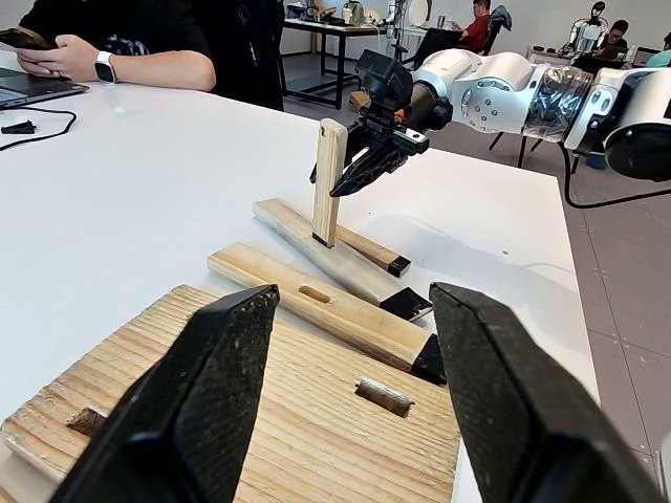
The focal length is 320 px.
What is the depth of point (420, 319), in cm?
28.6
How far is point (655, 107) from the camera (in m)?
0.240
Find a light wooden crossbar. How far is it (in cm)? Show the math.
Location: (328, 178)
Edge pixels: (322, 244), (334, 121)
Apparent span = sqrt((334 - 322)**2 + (244 - 121)**2) = 124 px
Real span ~ 11.6 cm
Distance = focal length * real span / apparent span = 320 * 11.6 / 124 = 29.9 cm
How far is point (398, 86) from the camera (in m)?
0.264
